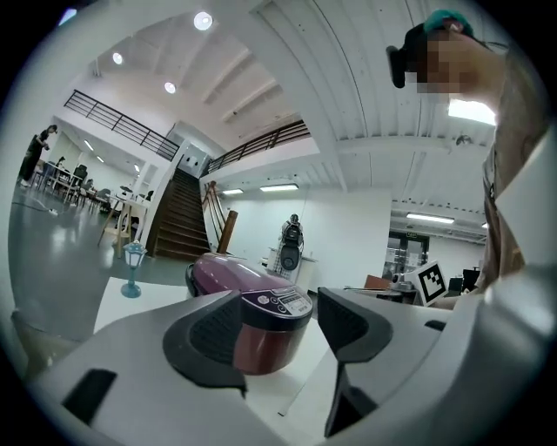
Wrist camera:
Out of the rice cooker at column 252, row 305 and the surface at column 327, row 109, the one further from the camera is the surface at column 327, row 109.
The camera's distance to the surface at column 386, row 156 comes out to 1.62 m.
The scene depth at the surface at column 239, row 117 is 5.31 m.
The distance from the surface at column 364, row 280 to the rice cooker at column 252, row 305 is 2.68 m.
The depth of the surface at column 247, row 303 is 0.20 m.
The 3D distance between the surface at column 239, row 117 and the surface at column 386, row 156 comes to 6.68 m.
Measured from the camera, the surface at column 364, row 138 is 1.51 m away.
